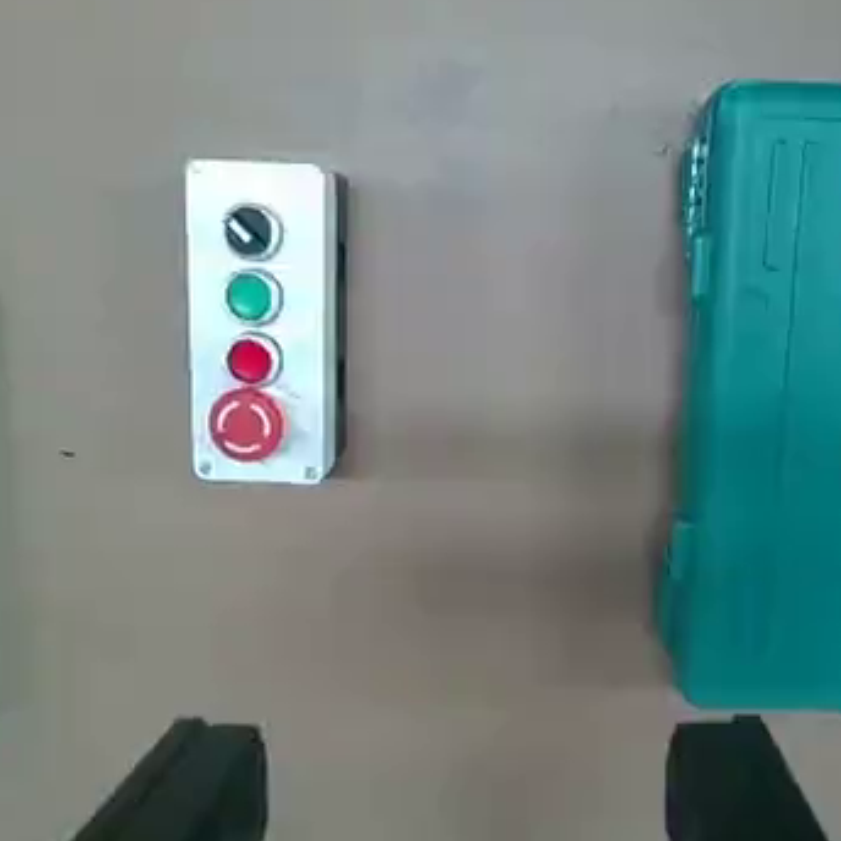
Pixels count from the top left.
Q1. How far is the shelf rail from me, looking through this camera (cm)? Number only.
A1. No shelf rail visible.

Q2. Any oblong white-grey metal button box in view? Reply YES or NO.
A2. YES.

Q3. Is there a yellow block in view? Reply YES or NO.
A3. NO.

